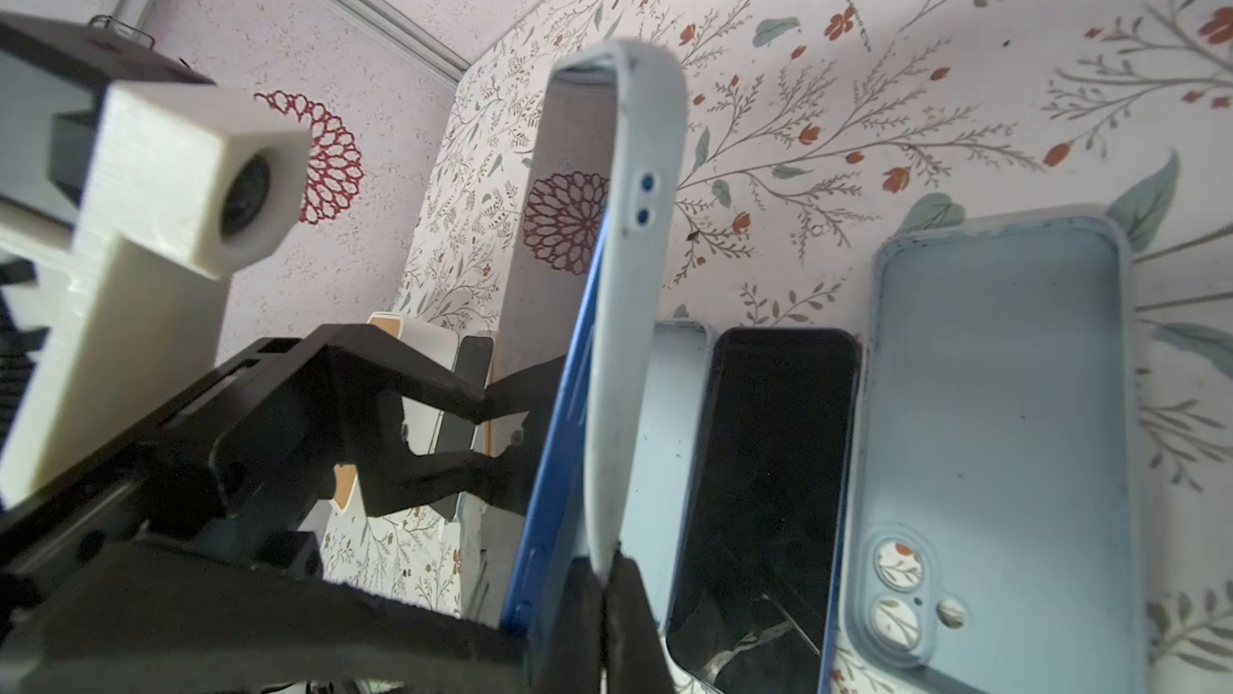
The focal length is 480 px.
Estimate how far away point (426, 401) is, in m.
0.15
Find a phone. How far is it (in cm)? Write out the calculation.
Pixel: (751, 621)
Opposite edges: (686, 521), (841, 537)
Size in pixels = √((841 - 686)² + (537 - 521)²) = 156 px
Real size ≈ 7.1 cm
Depth = focal length · real size / size in pixels = 480 · 7.1 / 156 = 21.8 cm
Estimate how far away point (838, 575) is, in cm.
18.7
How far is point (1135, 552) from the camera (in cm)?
13.7
